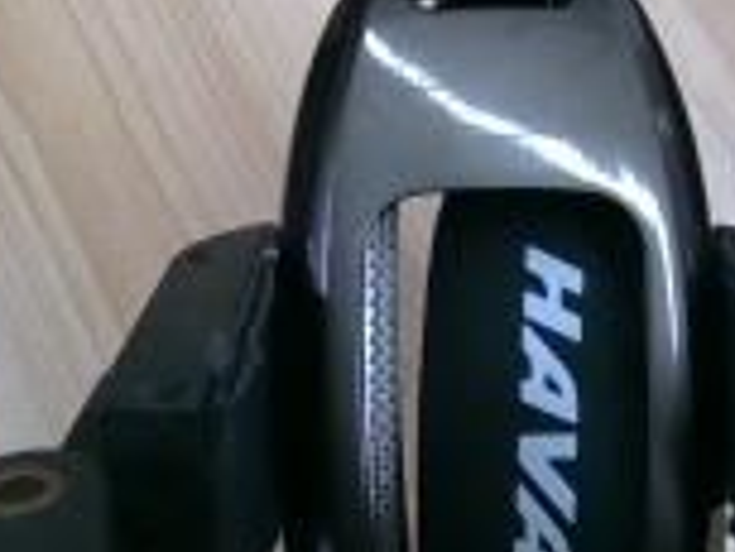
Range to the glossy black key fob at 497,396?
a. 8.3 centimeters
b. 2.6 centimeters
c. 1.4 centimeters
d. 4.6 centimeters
a
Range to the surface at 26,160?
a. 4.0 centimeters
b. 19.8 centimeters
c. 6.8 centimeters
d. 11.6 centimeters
b
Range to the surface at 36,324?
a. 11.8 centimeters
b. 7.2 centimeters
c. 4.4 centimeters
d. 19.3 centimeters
d
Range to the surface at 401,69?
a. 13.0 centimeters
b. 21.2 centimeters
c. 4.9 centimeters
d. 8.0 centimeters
d
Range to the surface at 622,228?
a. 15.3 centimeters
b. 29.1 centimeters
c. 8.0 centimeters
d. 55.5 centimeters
c
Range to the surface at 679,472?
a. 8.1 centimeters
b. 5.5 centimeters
a
